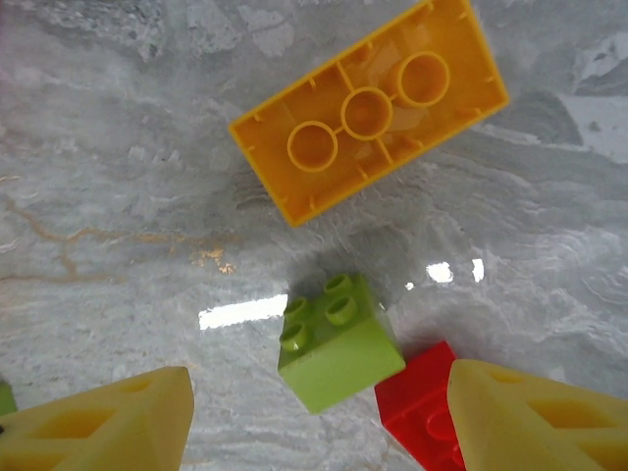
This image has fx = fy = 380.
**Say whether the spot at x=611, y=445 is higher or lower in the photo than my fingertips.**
lower

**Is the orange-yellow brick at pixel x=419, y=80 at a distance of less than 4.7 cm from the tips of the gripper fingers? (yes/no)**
no

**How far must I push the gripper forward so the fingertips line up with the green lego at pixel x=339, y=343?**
0.013 m

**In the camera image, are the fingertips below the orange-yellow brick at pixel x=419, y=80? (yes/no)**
yes

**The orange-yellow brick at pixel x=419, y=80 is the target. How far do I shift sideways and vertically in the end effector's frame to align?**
0.026 m right and 0.066 m up

